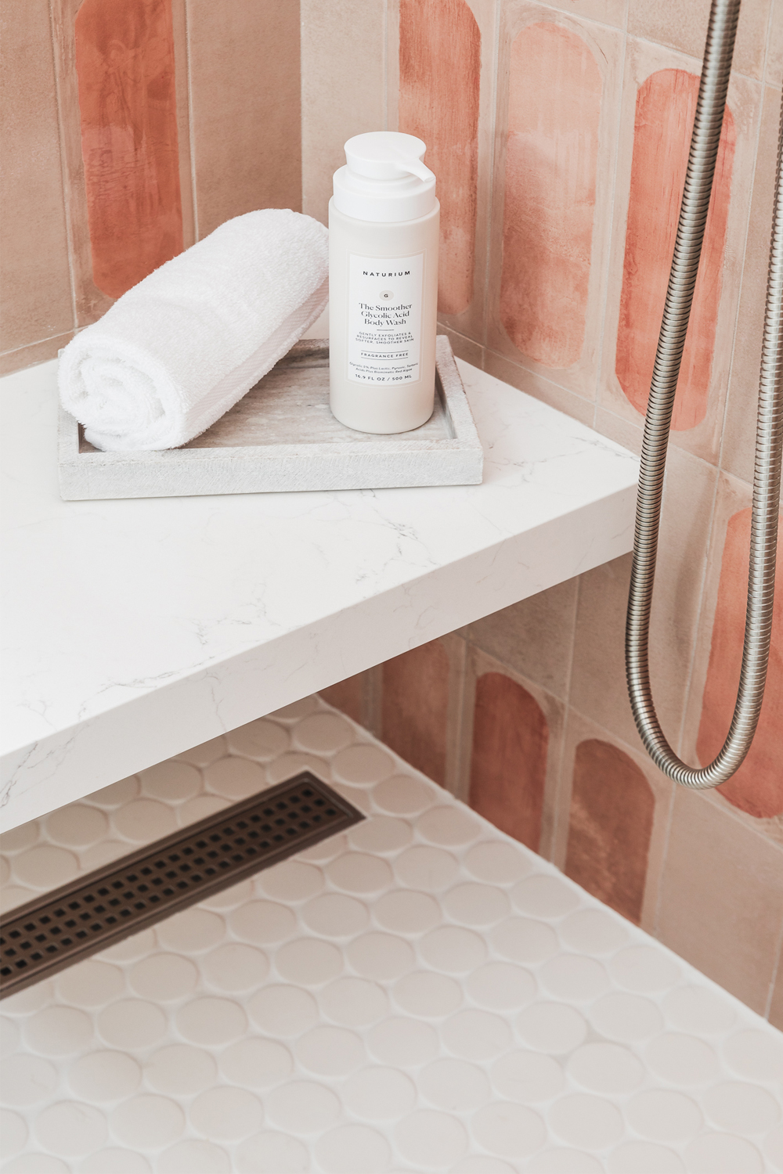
the terry cloth towel @ 196,333 grasp width:
0.09 metres
real distance the terry cloth towel @ 196,333 to the pump dispenser cap @ 384,178:
0.15 metres
the white marble tray @ 288,444 depth:
1.29 metres
